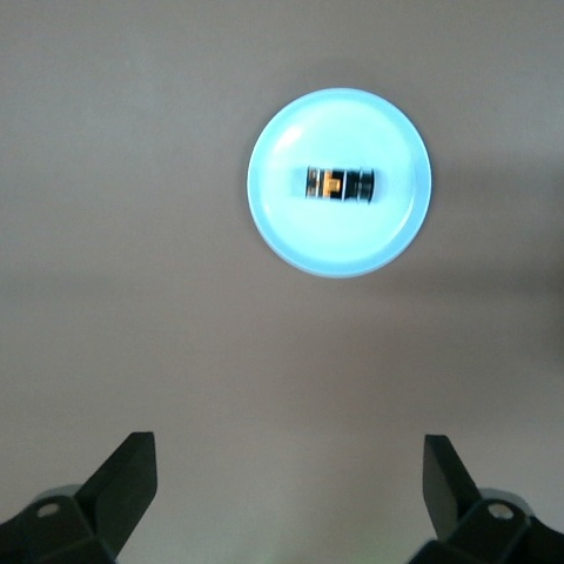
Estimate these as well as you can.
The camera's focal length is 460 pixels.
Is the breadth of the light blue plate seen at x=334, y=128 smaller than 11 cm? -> No.
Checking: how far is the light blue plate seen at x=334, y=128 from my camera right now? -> 45.3 cm.
